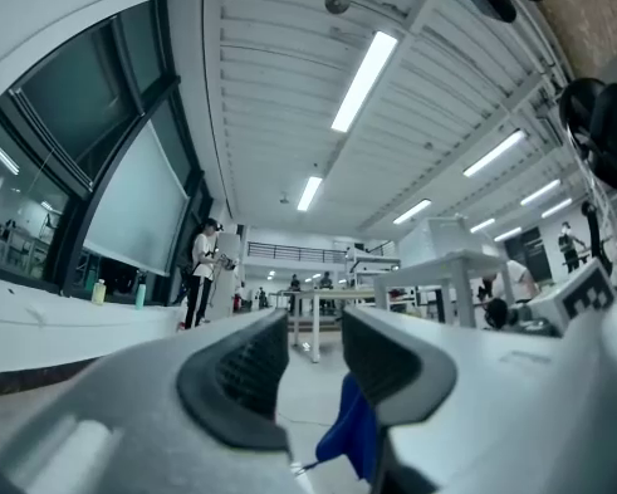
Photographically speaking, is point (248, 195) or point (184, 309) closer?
point (184, 309)

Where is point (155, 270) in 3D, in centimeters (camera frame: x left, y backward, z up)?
(182.6, -194.0, -34.6)

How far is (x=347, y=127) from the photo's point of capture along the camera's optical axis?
1.897 m

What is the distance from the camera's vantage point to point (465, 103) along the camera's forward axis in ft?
5.290

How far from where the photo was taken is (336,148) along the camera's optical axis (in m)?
2.661

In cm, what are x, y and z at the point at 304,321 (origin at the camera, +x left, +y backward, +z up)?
(8.5, -422.6, -167.9)

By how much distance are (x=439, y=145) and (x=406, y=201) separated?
150.8cm

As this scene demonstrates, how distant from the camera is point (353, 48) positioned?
1.245m

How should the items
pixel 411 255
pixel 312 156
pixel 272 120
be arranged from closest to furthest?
pixel 411 255
pixel 272 120
pixel 312 156

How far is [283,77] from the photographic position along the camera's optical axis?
5.219 ft

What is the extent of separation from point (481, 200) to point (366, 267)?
11.068 feet

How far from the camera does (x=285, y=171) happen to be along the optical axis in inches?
126.96

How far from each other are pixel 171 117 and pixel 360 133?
8.245ft

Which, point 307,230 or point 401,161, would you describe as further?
point 307,230

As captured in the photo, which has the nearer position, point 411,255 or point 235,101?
point 411,255

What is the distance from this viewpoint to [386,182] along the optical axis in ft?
11.288

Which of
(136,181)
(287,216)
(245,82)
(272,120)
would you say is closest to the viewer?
(136,181)

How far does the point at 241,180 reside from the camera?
11.444ft

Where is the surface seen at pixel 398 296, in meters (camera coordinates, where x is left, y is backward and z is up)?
(-2.425, -4.872, -1.381)

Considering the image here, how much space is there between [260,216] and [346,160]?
2743 mm

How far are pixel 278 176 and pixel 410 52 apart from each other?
2.811 metres

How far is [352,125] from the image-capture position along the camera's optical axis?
2.094 metres

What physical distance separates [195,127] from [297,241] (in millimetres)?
3957
